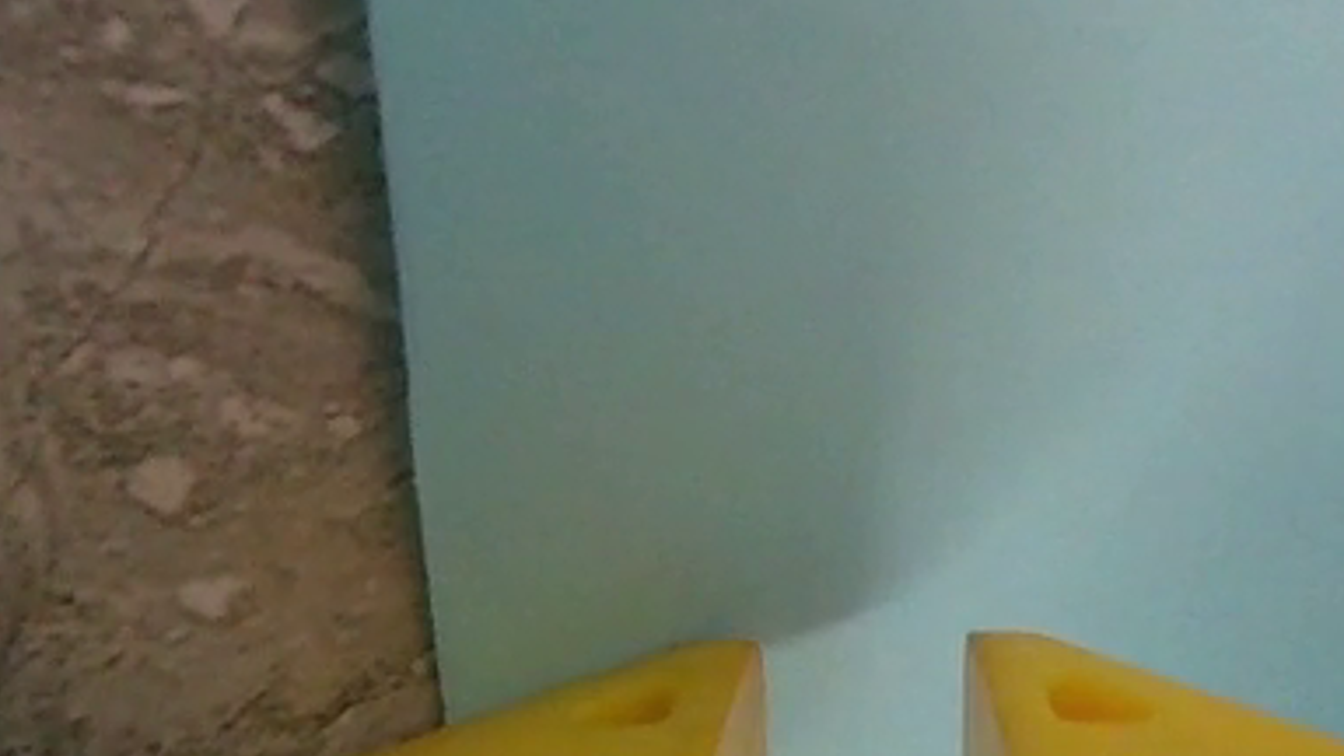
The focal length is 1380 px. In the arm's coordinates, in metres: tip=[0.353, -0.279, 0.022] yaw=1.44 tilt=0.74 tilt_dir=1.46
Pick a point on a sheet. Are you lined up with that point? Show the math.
Sheet: pixel (887, 124)
Spot straight below the gripper: (794, 664)
Error right in the image: about 0.008 m
Error up in the image: about 0.038 m
Image right, in the arm's axes = (cos(yaw), sin(yaw)) = (cos(1.44), sin(1.44)) = (0.130, 0.991)
Image up, in the arm's axes = (-sin(yaw), cos(yaw)) = (-0.991, 0.130)
Move = error right * image right + error up * image up = 0.008 * (0.130, 0.991) + 0.038 * (-0.991, 0.130) = (-0.037, 0.013) m
Goal = tip + move = (0.353, -0.279) + (-0.037, 0.013) = (0.316, -0.266) m
Length of the move = sqrt((-0.037)^2 + 0.013^2) = 0.039 m
Lined up (within 0.02 m)? 0.039 >= 0.02, so no
